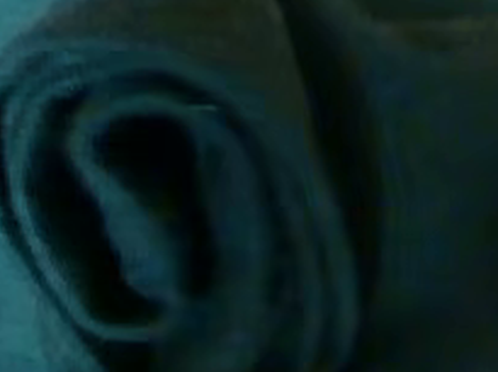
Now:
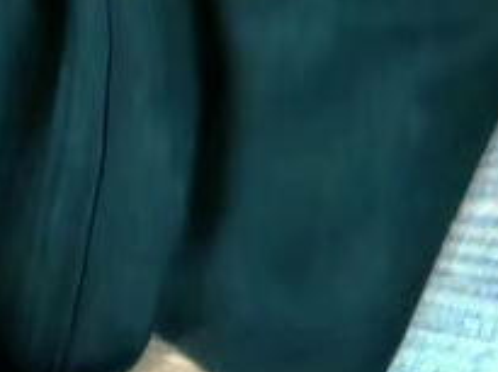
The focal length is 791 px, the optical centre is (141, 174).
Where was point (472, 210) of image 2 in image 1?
out of view
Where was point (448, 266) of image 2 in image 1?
out of view
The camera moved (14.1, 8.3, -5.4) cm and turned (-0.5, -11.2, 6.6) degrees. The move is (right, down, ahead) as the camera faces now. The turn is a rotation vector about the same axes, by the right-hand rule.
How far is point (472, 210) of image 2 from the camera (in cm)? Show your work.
Same point in image 1: out of view, so can't triangulate
Estimated depth ≈ 14.9 cm
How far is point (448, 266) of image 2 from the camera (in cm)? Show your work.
Same point in image 1: out of view, so can't triangulate
Estimated depth ≈ 15.4 cm
